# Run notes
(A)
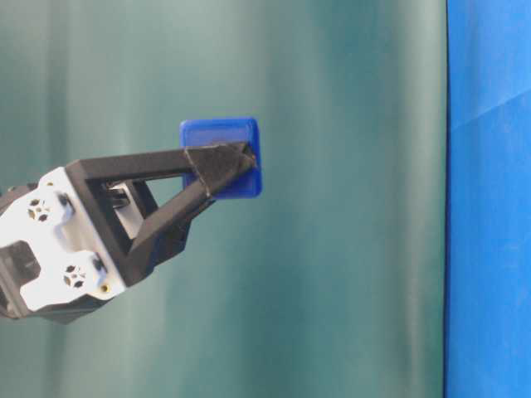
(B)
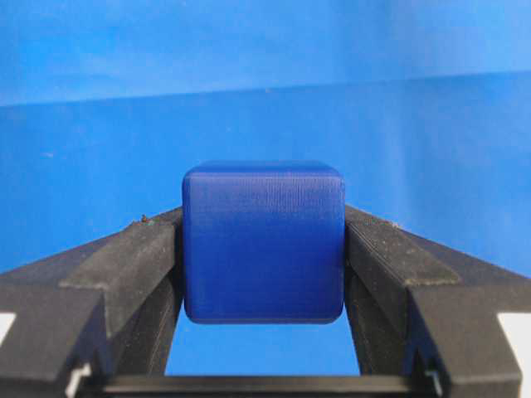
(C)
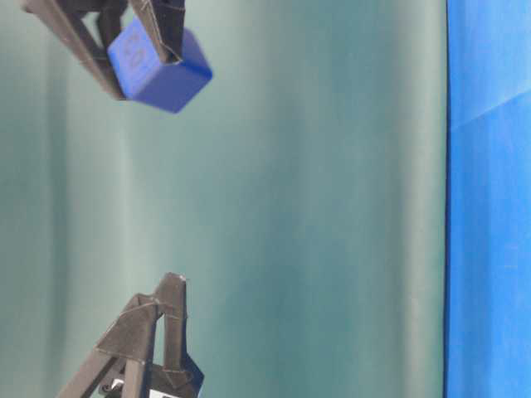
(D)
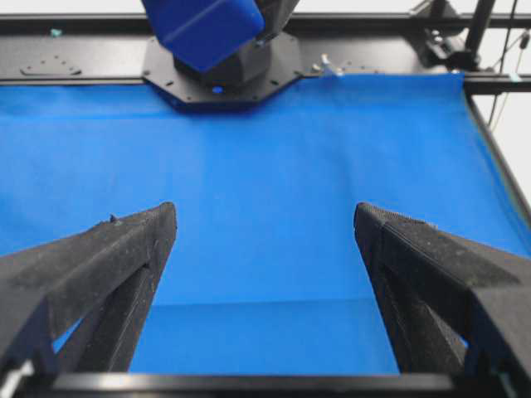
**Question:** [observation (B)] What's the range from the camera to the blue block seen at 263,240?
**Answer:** 129 millimetres

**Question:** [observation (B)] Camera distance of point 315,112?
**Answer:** 392 millimetres

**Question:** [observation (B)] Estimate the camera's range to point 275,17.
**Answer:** 387 millimetres

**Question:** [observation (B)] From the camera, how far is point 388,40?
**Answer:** 387 millimetres

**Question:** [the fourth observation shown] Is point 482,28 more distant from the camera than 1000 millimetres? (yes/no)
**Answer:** no

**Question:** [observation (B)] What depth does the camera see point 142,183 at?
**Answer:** 397 millimetres

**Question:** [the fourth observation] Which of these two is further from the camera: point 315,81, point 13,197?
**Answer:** point 315,81

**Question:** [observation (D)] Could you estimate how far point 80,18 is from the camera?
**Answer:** 777 millimetres

